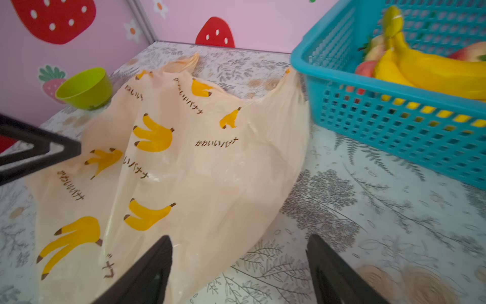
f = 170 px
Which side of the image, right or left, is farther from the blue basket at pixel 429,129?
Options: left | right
left
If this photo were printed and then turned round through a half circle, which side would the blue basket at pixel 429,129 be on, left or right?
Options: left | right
left
